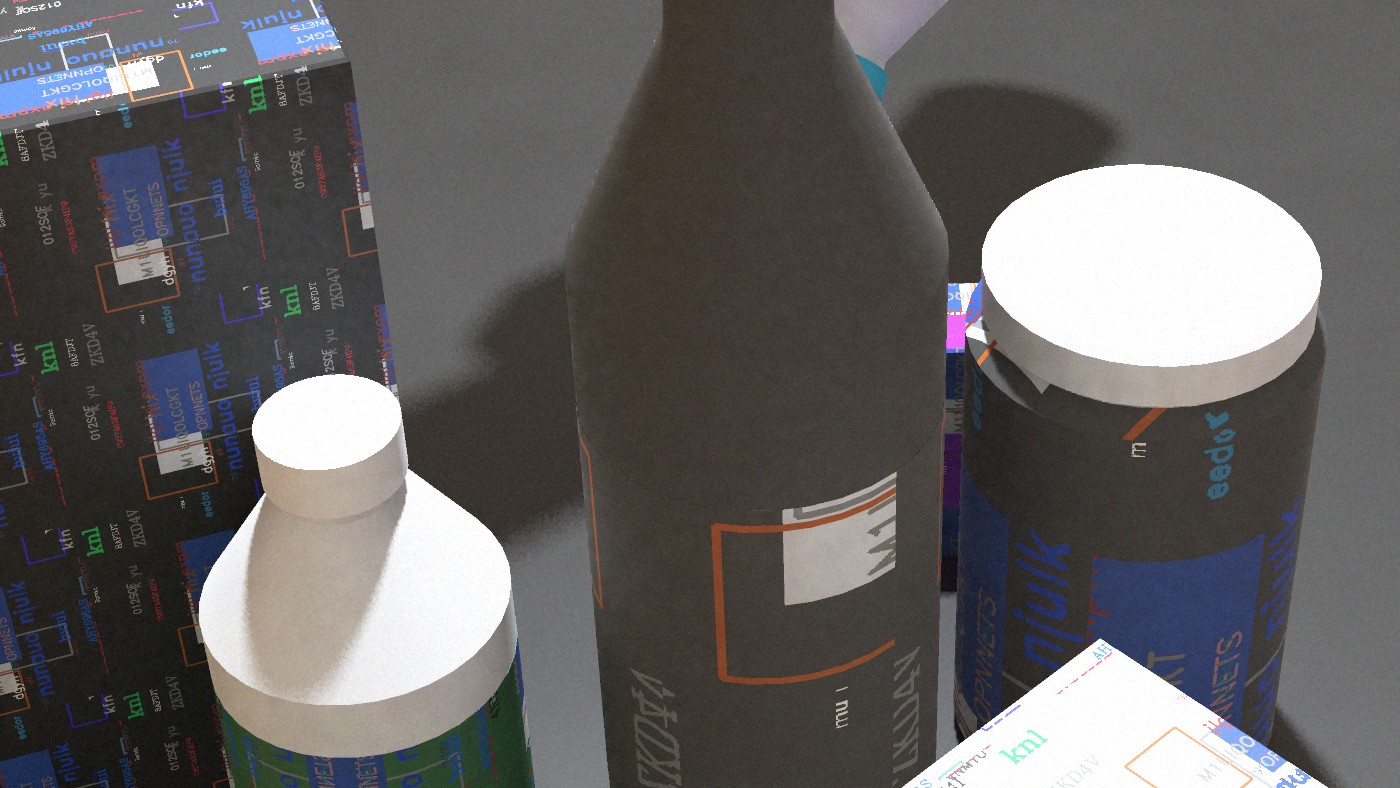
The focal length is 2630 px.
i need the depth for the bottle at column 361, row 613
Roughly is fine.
Approximately 21 inches.
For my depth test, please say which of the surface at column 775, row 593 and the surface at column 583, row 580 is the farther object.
The surface at column 583, row 580.
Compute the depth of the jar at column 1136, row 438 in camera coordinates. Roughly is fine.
Approximately 22 inches.
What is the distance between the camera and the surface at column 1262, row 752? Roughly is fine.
Approximately 20 inches.
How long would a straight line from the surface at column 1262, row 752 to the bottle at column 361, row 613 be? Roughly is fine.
Approximately 7 inches.
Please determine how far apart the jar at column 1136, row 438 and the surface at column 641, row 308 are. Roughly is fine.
Approximately 5 inches.
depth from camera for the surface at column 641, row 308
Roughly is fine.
Approximately 19 inches.
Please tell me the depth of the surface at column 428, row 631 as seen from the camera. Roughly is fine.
Approximately 21 inches.
